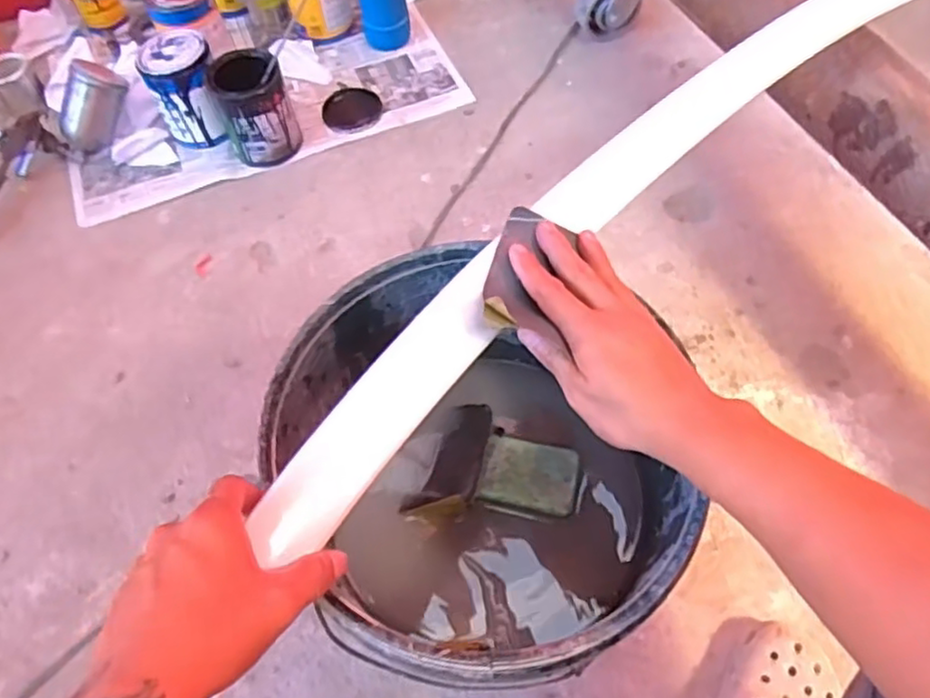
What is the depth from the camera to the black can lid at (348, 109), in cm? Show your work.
Edges: (321, 109), (383, 109)
Physical size across the line of sight ~ 9.9 cm
Size in the image = 383 - 321 = 62 px
Focal length ~ 690 px
Distance = focal length * physical size / size in the image = 690 * 9.9 / 62 = 110.2 cm
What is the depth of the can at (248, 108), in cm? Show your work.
Edges: (233, 50), (273, 165)
Physical size across the line of sight ~ 17.8 cm
Size in the image = sqrt((273 - 233)**2 + (165 - 50)**2) = 122 px
Distance = focal length * physical size / size in the image = 690 * 17.8 / 122 = 100.7 cm
